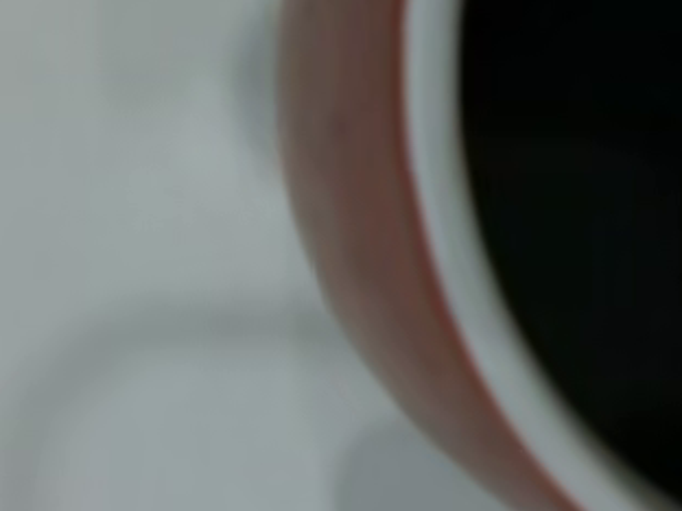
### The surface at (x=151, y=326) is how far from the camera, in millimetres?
It's 191 millimetres away.

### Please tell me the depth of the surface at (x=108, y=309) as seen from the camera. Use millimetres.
191 millimetres from the camera.

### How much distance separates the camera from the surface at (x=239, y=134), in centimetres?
Close to 19.0 centimetres.

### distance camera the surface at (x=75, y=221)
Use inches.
Its depth is about 7.4 inches.

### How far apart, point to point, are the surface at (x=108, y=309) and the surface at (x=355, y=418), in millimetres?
They're about 40 millimetres apart.

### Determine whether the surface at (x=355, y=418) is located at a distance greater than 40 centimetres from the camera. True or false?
false

